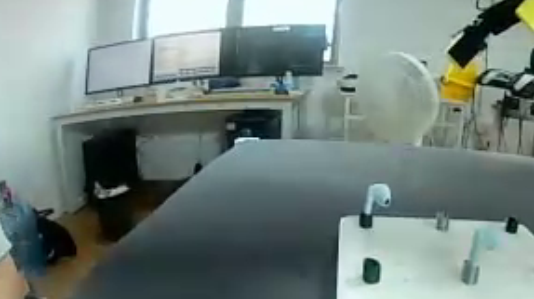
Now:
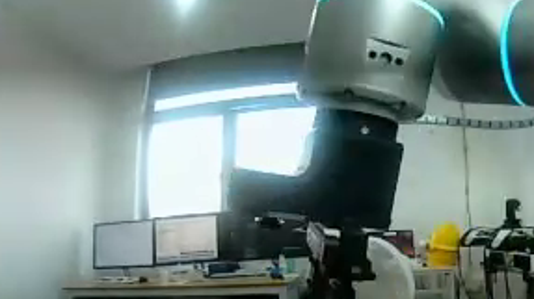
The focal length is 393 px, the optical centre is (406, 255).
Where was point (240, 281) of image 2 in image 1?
[242, 95]
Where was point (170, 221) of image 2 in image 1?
[170, 39]
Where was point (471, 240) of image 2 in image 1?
[489, 80]
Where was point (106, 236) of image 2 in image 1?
[101, 59]
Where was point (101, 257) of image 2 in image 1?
[94, 81]
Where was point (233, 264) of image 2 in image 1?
[235, 80]
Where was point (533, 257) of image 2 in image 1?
out of view
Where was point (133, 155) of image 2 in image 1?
out of view
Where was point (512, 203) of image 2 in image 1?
out of view
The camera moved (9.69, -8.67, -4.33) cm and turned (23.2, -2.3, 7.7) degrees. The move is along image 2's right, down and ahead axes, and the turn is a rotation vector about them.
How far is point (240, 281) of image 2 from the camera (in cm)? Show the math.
Match in image 1: (242, 95)
Lens distortion: too large to triangulate
Estimated depth ≈ 204.4 cm
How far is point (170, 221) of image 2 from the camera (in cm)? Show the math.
Match in image 1: (170, 39)
Lens distortion: too large to triangulate
Estimated depth ≈ 227.9 cm
